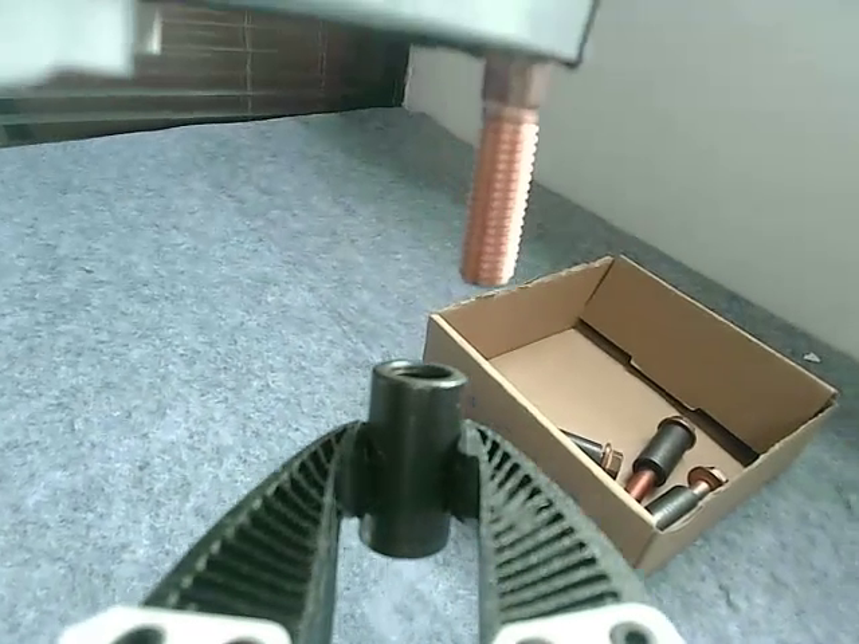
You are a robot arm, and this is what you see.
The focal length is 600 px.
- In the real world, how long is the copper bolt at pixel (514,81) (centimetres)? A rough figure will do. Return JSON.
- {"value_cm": 4}
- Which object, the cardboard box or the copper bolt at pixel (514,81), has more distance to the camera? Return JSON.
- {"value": "cardboard box"}
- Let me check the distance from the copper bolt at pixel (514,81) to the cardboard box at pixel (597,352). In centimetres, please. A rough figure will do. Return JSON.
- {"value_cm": 32}
